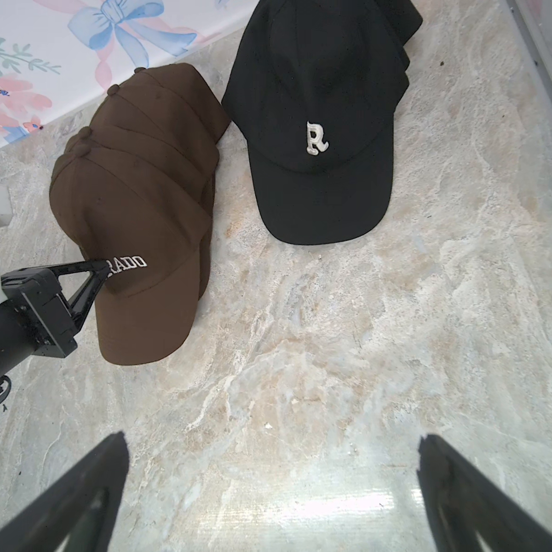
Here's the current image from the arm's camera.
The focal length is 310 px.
Operator: If a vertical line is drawn on the image halfway between the brown cap at pixel (x=133, y=173) and the black cap at pixel (x=317, y=85), is the black cap at pixel (x=317, y=85) to its left or right?
Robot: right
Operator: If the black cap at pixel (x=317, y=85) stays put and the brown cap at pixel (x=133, y=173) is nudged so they touch, which way is the brown cap at pixel (x=133, y=173) nudged, right or left, as the camera sees it?
Robot: right
